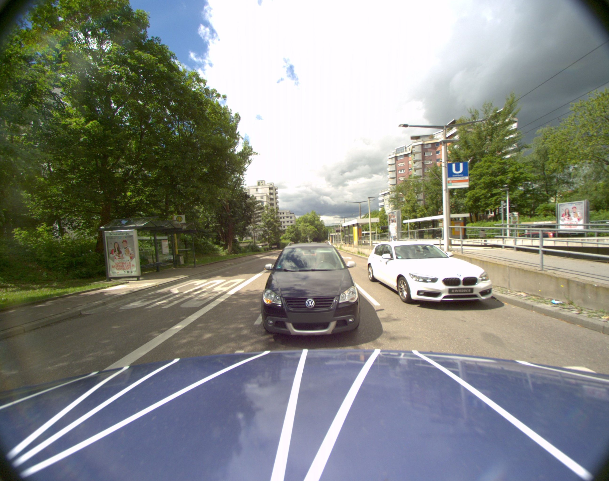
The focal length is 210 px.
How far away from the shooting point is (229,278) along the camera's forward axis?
404 inches

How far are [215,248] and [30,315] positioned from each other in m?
22.8

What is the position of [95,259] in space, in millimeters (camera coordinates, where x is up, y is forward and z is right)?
(-900, 11276, -11056)

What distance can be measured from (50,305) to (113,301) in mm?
1677

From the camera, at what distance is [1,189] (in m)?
5.82

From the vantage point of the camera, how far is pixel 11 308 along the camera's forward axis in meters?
5.72

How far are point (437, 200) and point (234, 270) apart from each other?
5029cm

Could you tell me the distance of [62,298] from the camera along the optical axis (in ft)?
22.2

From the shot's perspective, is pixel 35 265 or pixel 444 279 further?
pixel 35 265

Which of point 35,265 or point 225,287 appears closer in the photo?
point 225,287

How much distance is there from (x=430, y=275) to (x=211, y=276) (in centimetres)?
1047

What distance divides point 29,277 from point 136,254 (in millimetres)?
5200

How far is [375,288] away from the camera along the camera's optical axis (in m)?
7.13

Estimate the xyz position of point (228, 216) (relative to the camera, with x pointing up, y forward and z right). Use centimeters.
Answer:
(338, 2717, -983)

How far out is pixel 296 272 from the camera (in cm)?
517

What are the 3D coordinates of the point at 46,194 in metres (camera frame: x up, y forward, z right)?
(2.84, 12.54, -15.19)

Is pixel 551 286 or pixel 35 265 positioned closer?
pixel 551 286

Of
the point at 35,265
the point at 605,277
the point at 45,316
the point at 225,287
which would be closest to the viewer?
the point at 605,277

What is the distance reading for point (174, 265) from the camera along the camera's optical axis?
52.2 feet

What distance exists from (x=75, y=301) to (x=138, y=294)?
1614mm

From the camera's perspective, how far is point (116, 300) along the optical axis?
6439 mm

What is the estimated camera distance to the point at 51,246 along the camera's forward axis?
1105 centimetres

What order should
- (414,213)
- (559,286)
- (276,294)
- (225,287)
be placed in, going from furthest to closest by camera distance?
1. (414,213)
2. (225,287)
3. (559,286)
4. (276,294)
